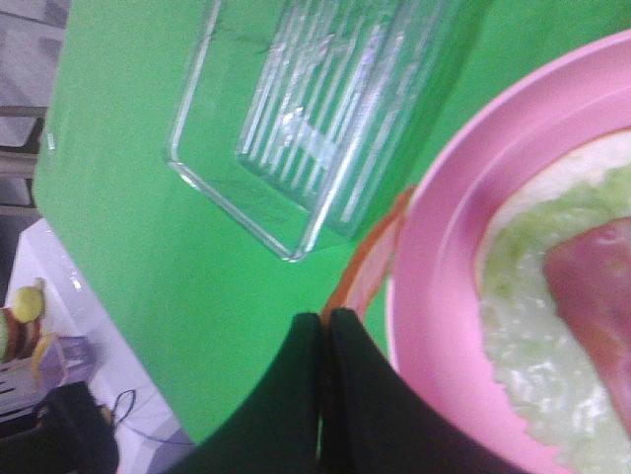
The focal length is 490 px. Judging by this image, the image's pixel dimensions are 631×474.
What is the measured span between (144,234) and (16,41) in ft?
8.523

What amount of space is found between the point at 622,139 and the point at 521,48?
0.066m

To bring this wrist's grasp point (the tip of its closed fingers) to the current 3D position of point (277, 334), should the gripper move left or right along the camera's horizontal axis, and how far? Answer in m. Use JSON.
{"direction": "left", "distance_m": 0.025}

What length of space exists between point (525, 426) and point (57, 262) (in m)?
1.116

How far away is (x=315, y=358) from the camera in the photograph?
0.314 ft

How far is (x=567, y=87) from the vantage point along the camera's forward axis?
0.184 metres

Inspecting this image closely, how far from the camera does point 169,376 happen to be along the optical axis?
0.401 metres

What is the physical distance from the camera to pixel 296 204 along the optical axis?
0.989 ft

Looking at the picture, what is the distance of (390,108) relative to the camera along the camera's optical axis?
256 millimetres

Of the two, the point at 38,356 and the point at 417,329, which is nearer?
the point at 417,329

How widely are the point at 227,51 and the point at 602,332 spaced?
0.279 metres

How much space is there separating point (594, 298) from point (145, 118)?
1.194ft

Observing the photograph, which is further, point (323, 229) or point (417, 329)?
point (323, 229)

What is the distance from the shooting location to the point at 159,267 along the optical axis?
409mm

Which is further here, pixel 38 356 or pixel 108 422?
pixel 38 356

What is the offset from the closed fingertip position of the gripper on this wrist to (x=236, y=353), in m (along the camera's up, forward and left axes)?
(-0.062, 0.225, 0.056)

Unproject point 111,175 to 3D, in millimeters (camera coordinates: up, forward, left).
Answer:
(41, 460, 189)

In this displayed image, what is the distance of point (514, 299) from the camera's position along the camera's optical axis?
0.190 meters

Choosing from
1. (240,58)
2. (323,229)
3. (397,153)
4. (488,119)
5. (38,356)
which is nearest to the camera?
(488,119)

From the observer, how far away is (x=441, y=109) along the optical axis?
0.786 ft

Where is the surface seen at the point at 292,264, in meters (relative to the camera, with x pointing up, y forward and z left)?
(-0.028, 0.309, 0.015)

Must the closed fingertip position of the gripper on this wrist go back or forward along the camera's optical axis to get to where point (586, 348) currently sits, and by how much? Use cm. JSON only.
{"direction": "forward", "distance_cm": 5.1}

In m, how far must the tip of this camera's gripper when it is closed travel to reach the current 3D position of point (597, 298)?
0.106

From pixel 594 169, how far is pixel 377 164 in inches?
4.32

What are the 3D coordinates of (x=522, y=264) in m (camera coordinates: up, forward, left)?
(-0.017, 0.188, -0.078)

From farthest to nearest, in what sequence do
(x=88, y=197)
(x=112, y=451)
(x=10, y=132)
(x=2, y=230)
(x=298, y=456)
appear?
(x=2, y=230) → (x=10, y=132) → (x=88, y=197) → (x=112, y=451) → (x=298, y=456)

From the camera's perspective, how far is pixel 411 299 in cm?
22.3
